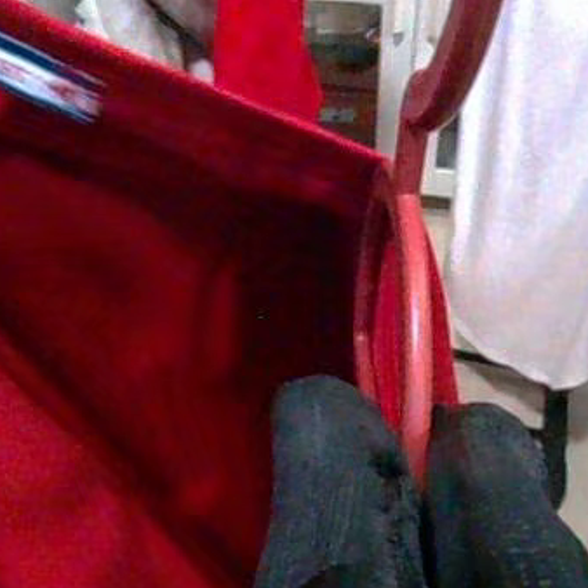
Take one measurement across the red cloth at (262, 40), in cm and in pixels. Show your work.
Physical size ≈ 8.2 cm
Edge pixels: (214, 40), (303, 40)
Size in pixels = 303 − 214 = 89 px
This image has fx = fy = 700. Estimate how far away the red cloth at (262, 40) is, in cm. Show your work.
Distance from the camera = focal length × physical size ÷ size in pixels = 700 × 8.2 ÷ 89 = 64.5 cm
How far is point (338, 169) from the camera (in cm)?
14.2
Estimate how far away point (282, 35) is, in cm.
63.6
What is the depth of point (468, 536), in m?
0.067
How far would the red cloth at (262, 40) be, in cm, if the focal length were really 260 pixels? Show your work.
Distance from the camera = focal length × physical size ÷ size in pixels = 260 × 8.2 ÷ 89 = 24.0 cm
